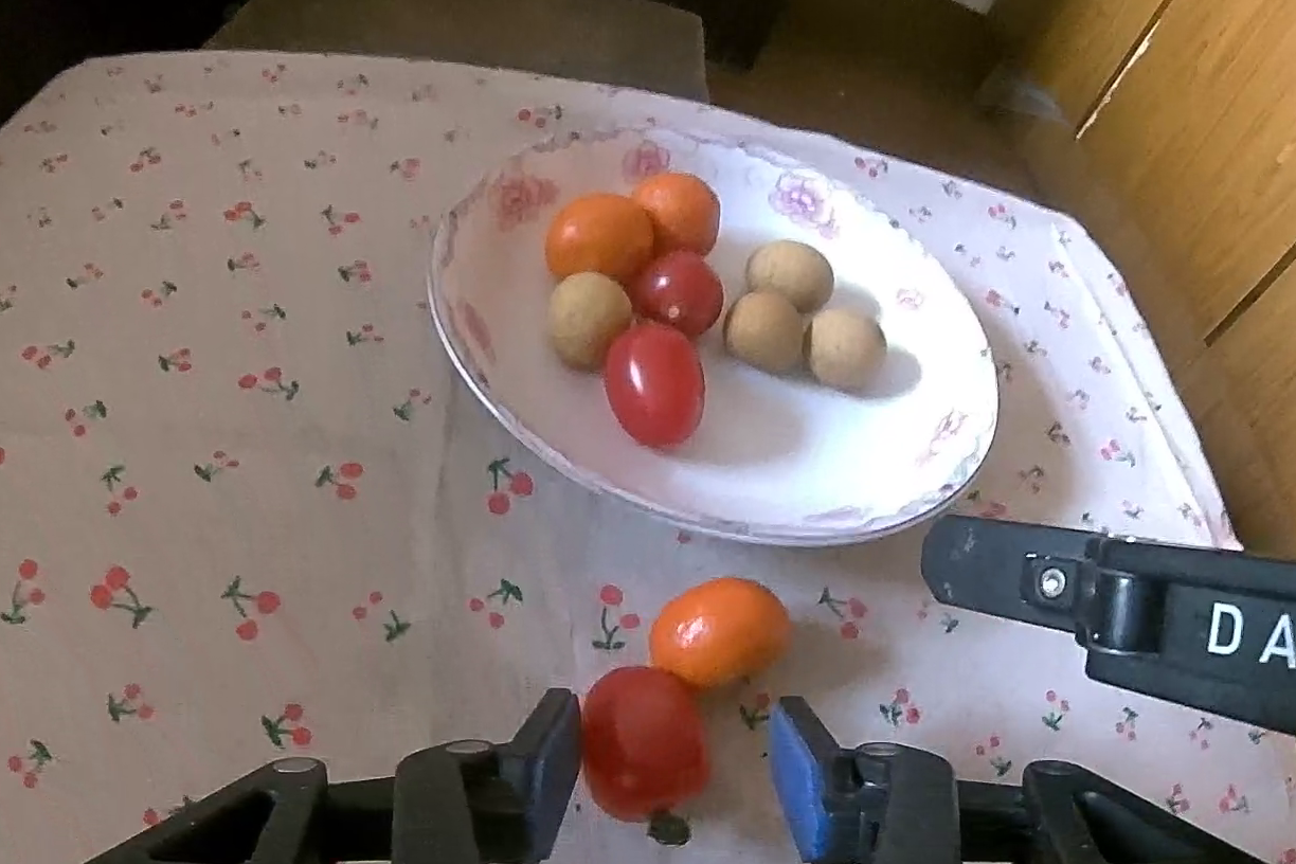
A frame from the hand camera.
Q: Considering the gripper fingers open to 4.4 cm, is the waxy orange fruit near column 719, row 631 too wide to fit between them?
Options: No | Yes
A: No
Q: Camera directions only: what left/right, up/down and forward/back move takes the red tomato near column 645, row 743 to the waxy orange fruit near column 719, row 631?
Options: 1.6 cm right; 2.1 cm down; 2.1 cm forward | 1.6 cm right; 2.1 cm up; 2.1 cm forward
A: 1.6 cm right; 2.1 cm up; 2.1 cm forward
